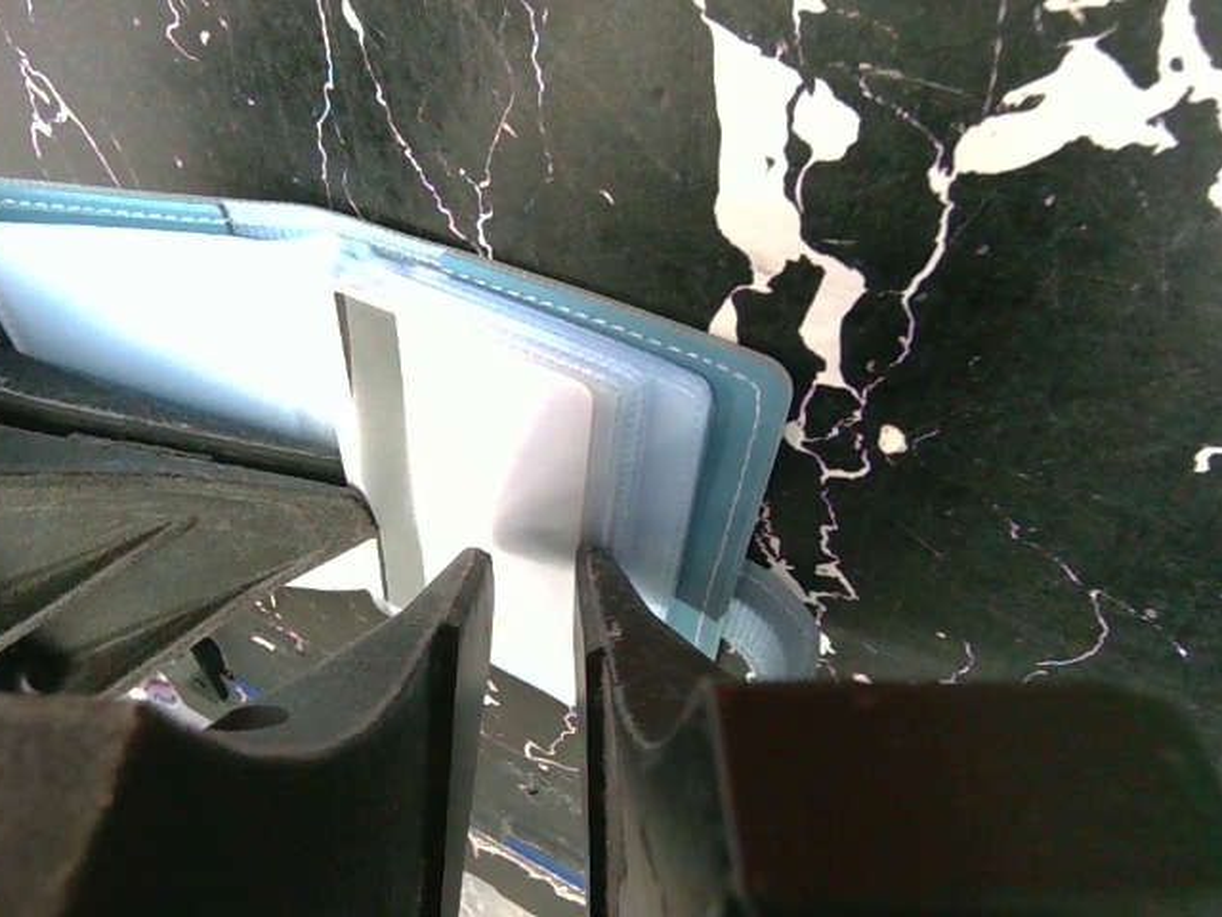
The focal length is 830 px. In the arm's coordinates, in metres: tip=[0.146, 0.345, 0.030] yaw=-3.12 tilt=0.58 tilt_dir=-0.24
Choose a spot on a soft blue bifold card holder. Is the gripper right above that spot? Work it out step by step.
Soft blue bifold card holder: at (273, 314)
Going straight down, the gripper lands at: (547, 541)
Gap right in the image: about -0.054 m
Gap up in the image: about 0.033 m
Image right, in the arm's axes = (cos(yaw), sin(yaw)) = (cos(-3.12), sin(-3.12)) = (-1.000, -0.022)
Image up, in the arm's axes = (-sin(yaw), cos(yaw)) = (0.022, -1.000)
Move = gap right * image right + gap up * image up = -0.054 * (-1.000, -0.022) + 0.033 * (0.022, -1.000) = (0.055, -0.032) m
New position = tip + move = (0.146, 0.345) + (0.055, -0.032) = (0.201, 0.313) m
Distance to move = sqrt(0.055^2 + (-0.032)^2) = 0.064 m
Lined up (within 0.02 m)? 0.064 >= 0.02, so no
